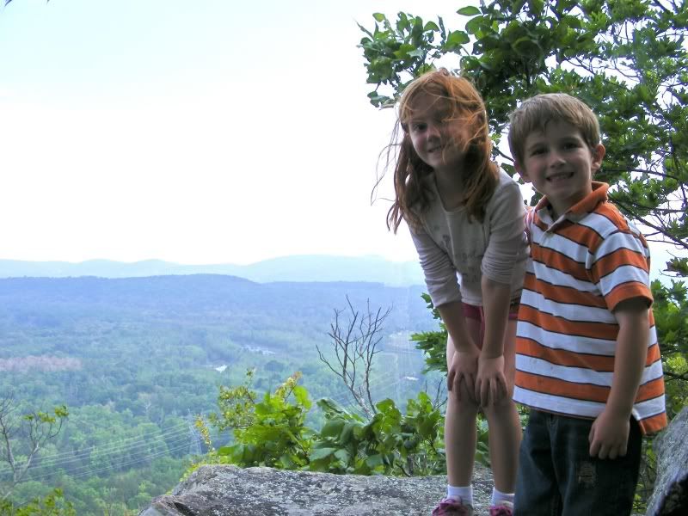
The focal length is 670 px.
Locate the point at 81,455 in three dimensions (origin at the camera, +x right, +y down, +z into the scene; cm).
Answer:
(-212, 159, 538)

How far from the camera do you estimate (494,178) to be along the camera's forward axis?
157 cm

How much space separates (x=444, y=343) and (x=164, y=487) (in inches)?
119

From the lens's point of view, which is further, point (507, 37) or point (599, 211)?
point (507, 37)

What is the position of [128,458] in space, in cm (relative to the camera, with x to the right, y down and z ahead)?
(-175, 163, 542)

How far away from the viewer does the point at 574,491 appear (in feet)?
4.13

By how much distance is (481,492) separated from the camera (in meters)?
2.10

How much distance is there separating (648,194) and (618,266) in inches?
47.5

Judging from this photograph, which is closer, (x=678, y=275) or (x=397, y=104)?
(x=397, y=104)

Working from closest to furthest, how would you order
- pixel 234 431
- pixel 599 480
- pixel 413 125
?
pixel 599 480 → pixel 413 125 → pixel 234 431

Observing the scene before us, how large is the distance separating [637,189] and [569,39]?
55cm

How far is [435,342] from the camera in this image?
96.8 inches

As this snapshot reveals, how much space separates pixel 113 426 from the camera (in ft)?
18.6

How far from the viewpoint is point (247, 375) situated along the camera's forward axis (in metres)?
4.69

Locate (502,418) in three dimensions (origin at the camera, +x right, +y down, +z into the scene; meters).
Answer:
(0.40, 0.40, 1.68)

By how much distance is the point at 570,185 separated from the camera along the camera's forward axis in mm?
1331

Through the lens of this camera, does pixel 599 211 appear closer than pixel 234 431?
Yes

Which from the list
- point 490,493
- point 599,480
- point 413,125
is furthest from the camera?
point 490,493

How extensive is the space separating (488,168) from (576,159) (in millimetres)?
278

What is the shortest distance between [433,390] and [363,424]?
3.61 ft

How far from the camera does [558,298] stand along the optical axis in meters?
1.32

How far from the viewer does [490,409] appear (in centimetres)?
167

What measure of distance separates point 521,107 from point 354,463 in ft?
5.61
